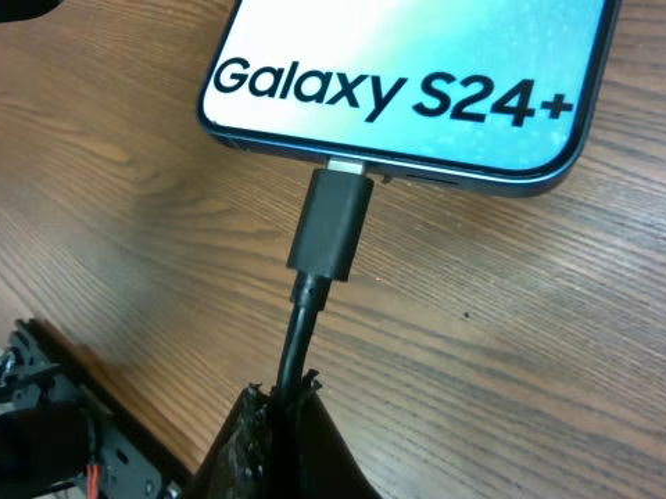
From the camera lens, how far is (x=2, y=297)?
482 mm

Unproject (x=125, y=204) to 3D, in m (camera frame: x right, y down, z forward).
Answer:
(-0.196, -0.043, 0.408)

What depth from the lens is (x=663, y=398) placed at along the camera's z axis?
234mm

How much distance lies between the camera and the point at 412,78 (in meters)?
0.083

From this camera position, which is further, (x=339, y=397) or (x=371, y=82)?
(x=339, y=397)

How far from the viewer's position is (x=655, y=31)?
0.819 ft

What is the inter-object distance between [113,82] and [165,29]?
7.9 centimetres

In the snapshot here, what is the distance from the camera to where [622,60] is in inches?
10.02

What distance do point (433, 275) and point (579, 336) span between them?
8.2 centimetres

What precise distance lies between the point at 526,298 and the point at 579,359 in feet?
0.130

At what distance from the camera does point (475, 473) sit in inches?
10.39

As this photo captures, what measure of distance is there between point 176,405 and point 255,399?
0.316 metres

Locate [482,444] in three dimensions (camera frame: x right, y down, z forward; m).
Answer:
(0.084, 0.111, 0.264)

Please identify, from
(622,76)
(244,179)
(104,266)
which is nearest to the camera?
(622,76)

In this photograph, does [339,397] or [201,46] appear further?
[201,46]

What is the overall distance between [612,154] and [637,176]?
17 millimetres

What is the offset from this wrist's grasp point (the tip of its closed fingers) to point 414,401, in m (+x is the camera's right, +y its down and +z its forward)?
(0.058, 0.059, 0.187)

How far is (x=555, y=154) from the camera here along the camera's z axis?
0.073 m

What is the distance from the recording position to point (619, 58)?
0.838ft

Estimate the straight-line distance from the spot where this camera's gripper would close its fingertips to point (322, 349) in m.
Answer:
0.219

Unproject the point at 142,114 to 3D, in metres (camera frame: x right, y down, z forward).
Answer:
(-0.181, -0.128, 0.410)

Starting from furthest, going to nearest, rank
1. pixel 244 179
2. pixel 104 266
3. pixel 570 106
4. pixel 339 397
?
pixel 104 266 > pixel 244 179 > pixel 339 397 > pixel 570 106

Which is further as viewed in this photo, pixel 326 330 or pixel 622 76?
pixel 326 330

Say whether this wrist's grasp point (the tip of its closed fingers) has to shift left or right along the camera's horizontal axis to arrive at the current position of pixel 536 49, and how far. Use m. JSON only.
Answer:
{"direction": "right", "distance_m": 0.043}

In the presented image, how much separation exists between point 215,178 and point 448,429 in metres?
0.251

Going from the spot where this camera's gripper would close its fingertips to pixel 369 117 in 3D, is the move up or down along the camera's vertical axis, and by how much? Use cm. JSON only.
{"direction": "up", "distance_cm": 5.9}

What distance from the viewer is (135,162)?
40.8cm
